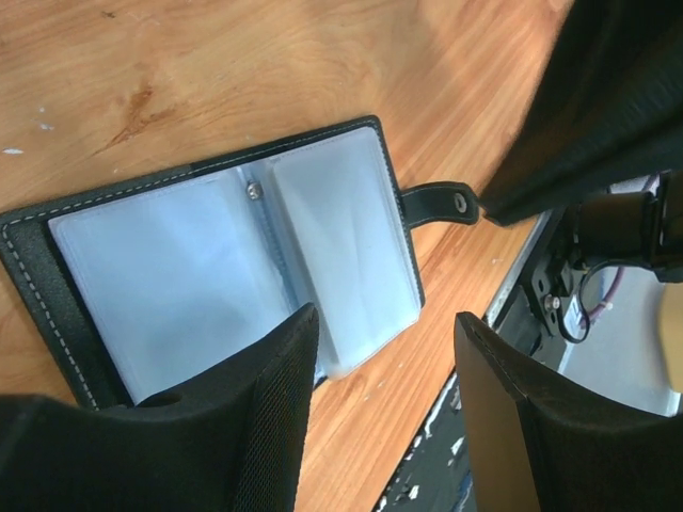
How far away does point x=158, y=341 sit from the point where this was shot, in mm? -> approx. 151 mm
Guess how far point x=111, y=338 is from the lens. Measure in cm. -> approx. 14.0 cm
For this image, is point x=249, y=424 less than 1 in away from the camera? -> no
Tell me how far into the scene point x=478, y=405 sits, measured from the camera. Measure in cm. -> approx. 10.5 cm
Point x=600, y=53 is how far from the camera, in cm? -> approx. 12.3 cm
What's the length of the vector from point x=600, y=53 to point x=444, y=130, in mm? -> approx. 147 mm
